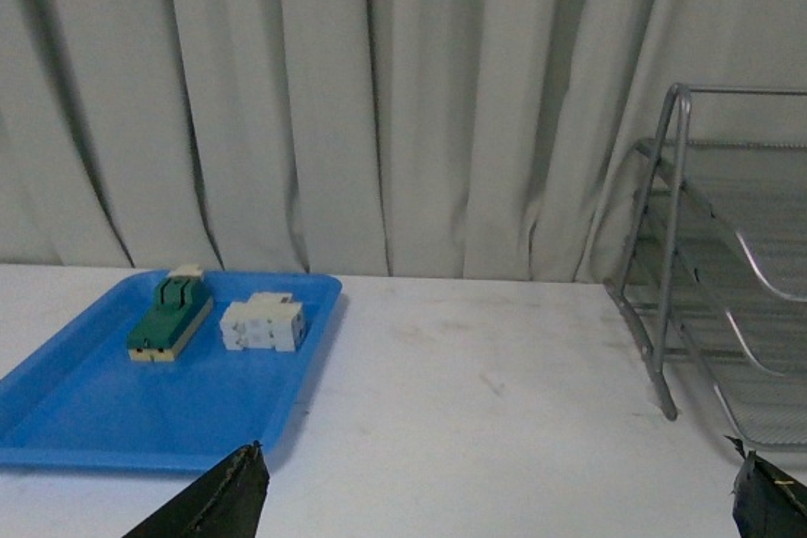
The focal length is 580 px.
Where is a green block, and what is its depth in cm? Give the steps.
Pixel: (166, 327)
Edge pixels: (151, 308), (193, 333)
Span in the image = sqrt((193 - 151)^2 + (333 - 308)^2) = 49 px
Physical span: about 5.4 cm
Distance from the camera = focal length * physical span / span in the image = 580 * 5.4 / 49 = 63.9 cm
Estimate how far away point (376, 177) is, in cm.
67.8
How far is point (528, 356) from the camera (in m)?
0.61
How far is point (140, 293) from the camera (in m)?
0.69
